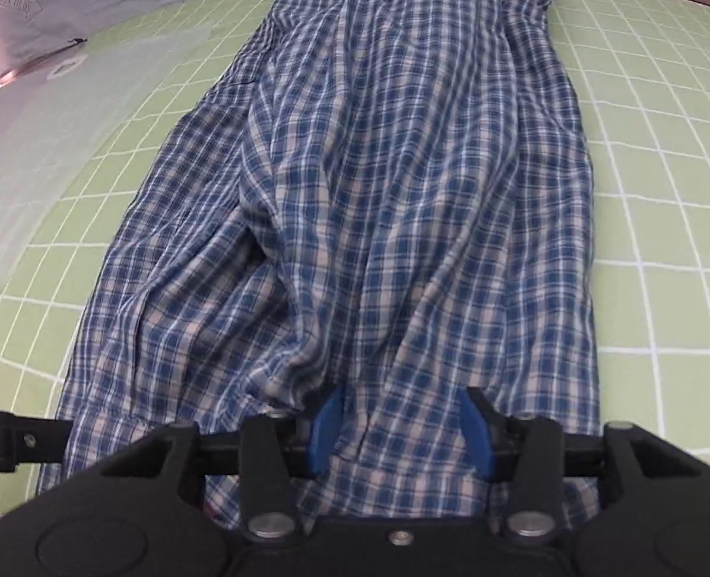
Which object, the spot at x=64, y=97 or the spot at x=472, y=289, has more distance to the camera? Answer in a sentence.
It's the spot at x=64, y=97.
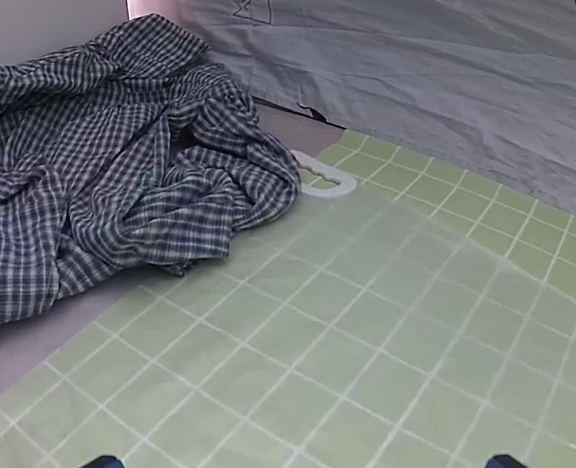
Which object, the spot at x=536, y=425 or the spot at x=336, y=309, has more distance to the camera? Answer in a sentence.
It's the spot at x=336, y=309.
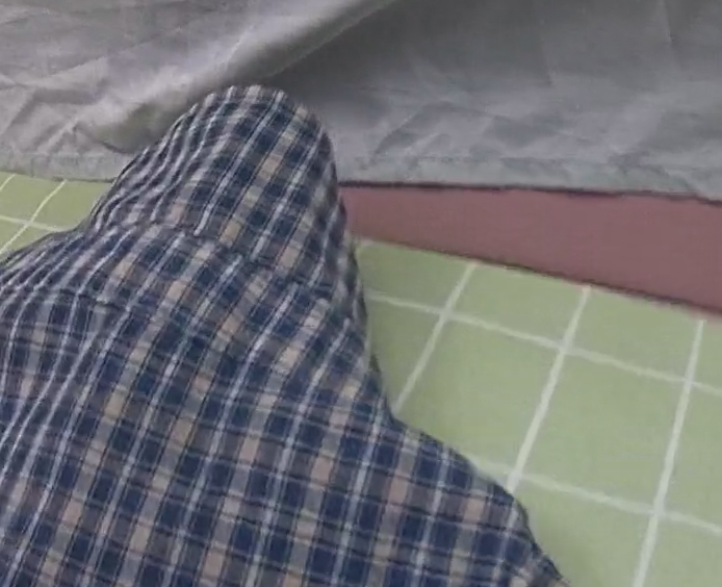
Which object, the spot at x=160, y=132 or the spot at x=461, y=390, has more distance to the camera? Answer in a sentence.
It's the spot at x=160, y=132.
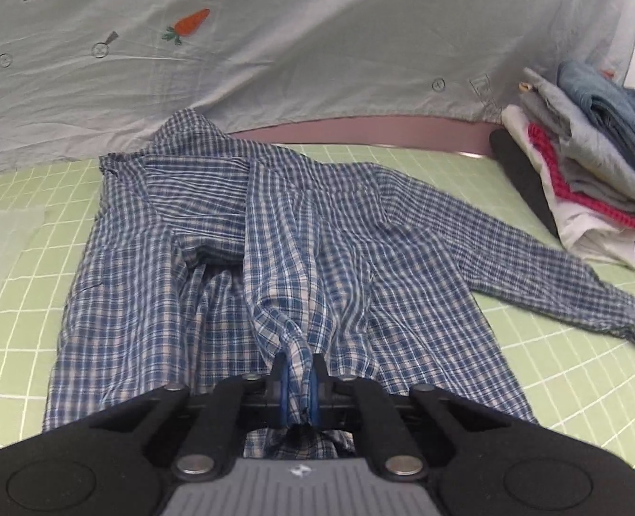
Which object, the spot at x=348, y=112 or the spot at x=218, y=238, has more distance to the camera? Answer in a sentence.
It's the spot at x=348, y=112.
